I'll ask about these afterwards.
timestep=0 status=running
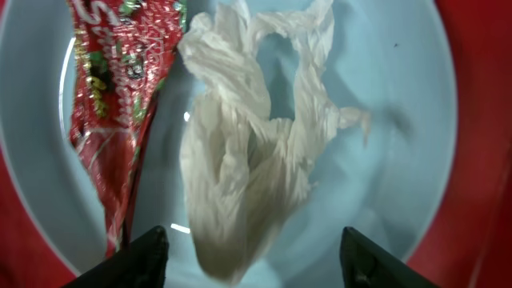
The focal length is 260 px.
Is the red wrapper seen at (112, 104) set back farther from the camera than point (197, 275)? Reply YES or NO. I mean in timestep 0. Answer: NO.
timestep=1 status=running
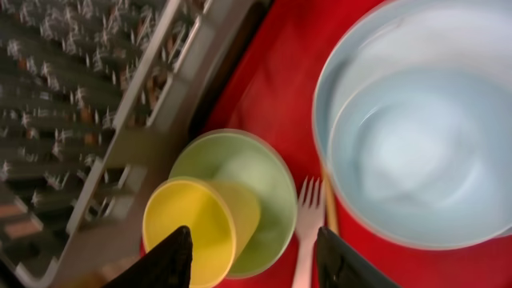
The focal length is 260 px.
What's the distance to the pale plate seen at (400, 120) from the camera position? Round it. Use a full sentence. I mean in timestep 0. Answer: The estimated depth of the pale plate seen at (400, 120) from the camera is 10 cm.
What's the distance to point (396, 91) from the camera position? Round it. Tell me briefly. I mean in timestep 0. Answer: Point (396, 91) appears at a camera distance of 10 cm.
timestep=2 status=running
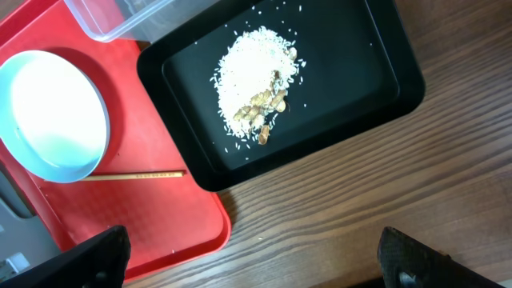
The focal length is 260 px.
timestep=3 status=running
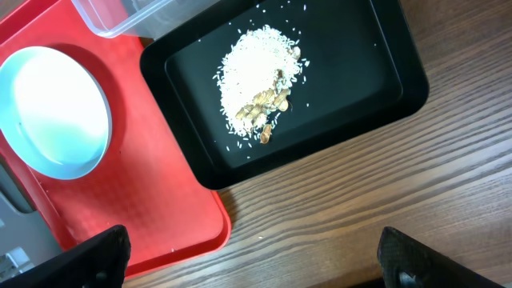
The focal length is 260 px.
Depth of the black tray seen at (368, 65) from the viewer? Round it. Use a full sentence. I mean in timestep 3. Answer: The camera is separated from the black tray seen at (368, 65) by 29 cm.
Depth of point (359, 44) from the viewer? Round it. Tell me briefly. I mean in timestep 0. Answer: Point (359, 44) lies at roughly 10 cm from the camera.
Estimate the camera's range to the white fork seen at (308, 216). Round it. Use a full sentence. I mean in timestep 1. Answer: The z-distance from the camera to the white fork seen at (308, 216) is 23 cm.
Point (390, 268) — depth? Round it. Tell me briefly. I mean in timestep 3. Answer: The camera is separated from point (390, 268) by 9 cm.
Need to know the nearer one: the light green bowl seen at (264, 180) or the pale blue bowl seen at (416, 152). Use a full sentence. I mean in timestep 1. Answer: Between the light green bowl seen at (264, 180) and the pale blue bowl seen at (416, 152), the lens is nearest to the pale blue bowl.
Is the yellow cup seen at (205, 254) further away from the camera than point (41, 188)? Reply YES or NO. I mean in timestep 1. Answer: NO.
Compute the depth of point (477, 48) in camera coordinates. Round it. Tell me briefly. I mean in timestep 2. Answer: The distance between the lens and point (477, 48) is 27 cm.
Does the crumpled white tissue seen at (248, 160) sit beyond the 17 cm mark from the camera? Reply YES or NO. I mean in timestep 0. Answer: NO.
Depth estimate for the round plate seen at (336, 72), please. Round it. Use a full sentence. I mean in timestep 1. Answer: The estimated depth of the round plate seen at (336, 72) from the camera is 22 cm.
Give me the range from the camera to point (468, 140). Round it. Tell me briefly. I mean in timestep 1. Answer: Along the camera's viewing axis, point (468, 140) is 19 cm out.
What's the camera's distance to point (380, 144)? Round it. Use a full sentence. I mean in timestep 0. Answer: The estimated depth of point (380, 144) from the camera is 10 cm.
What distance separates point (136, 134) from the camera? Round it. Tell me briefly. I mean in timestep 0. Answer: The range from the camera to point (136, 134) is 12 cm.
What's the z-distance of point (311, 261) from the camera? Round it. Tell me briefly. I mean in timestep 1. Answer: Point (311, 261) appears at a camera distance of 23 cm.
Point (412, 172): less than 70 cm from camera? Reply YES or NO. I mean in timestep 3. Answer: YES.
